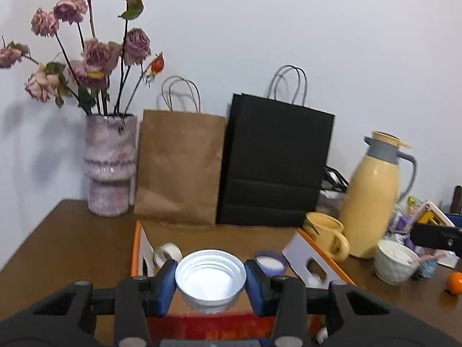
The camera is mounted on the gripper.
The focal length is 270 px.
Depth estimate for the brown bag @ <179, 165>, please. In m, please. around 0.644 meters
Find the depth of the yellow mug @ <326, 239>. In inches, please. around 22.1 inches
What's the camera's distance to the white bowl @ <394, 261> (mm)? around 464 millimeters
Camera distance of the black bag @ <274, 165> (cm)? around 62.7 centimeters
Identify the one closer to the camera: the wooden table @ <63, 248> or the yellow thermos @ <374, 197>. the wooden table
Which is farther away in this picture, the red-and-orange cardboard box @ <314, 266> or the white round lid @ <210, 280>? the red-and-orange cardboard box
